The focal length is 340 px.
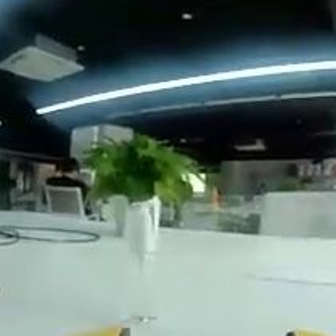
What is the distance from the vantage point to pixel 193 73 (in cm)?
430.1

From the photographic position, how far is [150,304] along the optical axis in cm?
38.4

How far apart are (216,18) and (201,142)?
264.9cm

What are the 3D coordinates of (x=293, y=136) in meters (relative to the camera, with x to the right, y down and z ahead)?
(2.032, -0.532, 5.296)

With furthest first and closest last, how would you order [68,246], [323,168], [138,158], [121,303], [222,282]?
[323,168]
[138,158]
[68,246]
[222,282]
[121,303]

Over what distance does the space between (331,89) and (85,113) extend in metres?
3.81

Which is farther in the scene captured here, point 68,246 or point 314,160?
point 314,160

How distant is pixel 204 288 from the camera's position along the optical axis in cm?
46.3

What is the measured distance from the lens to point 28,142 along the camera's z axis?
5422 millimetres

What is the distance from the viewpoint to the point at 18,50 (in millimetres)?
3785

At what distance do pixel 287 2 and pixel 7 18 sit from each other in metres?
2.89

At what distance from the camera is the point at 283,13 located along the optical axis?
9.731 ft

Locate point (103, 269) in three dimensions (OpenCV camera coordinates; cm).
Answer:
(-11.6, 17.5, 57.4)

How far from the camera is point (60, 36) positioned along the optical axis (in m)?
3.60

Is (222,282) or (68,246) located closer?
(222,282)

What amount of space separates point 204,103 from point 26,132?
118.86 inches

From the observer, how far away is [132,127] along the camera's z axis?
5.61 metres

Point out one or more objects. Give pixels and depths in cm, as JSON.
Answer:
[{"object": "potted plant", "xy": [140, 165], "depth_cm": 95.7}]
